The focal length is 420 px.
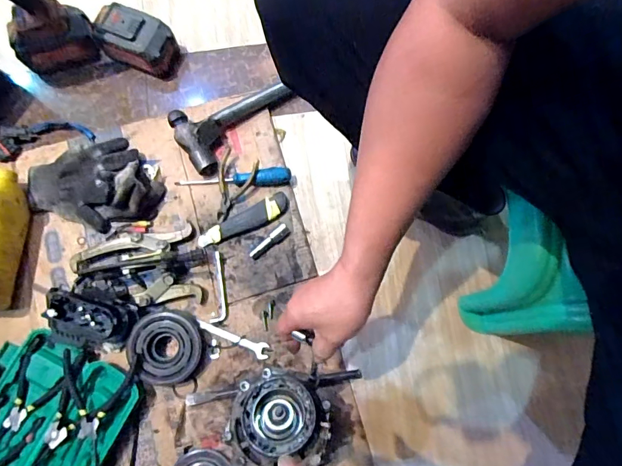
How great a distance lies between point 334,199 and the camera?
0.741 metres

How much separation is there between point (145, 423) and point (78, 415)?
9.7 centimetres

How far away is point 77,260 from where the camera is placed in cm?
69.2

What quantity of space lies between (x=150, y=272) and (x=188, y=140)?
22.9cm

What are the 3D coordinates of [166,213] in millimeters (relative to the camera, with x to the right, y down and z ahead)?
(-248, -33, 728)

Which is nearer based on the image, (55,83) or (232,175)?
(232,175)

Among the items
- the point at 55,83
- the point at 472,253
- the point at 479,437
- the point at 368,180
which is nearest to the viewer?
the point at 368,180

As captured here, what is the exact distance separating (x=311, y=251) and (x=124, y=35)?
1.603 ft

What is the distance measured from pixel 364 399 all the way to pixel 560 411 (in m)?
0.298

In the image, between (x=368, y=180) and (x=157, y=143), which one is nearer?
(x=368, y=180)

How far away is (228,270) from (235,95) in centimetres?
32.7

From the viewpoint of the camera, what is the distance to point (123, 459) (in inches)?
25.49

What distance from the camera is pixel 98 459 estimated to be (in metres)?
0.612

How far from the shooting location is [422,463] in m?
0.641

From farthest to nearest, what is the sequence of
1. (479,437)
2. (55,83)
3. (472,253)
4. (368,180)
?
(55,83) > (472,253) > (479,437) > (368,180)

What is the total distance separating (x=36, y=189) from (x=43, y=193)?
1.2 cm

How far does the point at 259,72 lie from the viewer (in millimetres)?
803

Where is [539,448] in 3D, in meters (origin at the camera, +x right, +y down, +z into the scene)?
(0.347, 0.327, 0.617)

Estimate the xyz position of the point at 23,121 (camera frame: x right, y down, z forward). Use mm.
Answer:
(-529, -205, 787)

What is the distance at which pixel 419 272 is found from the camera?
700 mm

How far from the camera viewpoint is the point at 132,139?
0.753m

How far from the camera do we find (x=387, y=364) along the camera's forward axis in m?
0.672

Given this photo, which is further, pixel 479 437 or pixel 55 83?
pixel 55 83
